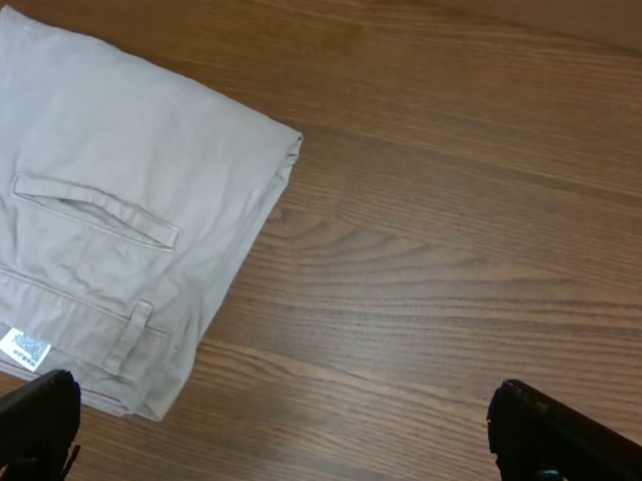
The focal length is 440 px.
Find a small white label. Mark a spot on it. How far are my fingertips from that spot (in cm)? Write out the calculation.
Where the fingertips would meet: at (283, 395), depth ≈ 9.5 cm
Small white label: at (20, 346), depth ≈ 32.4 cm
Ahead = object depth − fingertip depth = 32.4 − 9.5 = 22.9 cm
Right of the fingertips ≈ -19.9 cm
Down from the fingertips ≈ 4.5 cm
Straight-line distance = √(ahead² + right² + down²) = √(22.9² + (-19.9)² + 4.5²) = 30.7 cm
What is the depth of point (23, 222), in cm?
33.5
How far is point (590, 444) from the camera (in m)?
0.066
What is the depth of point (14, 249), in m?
0.330
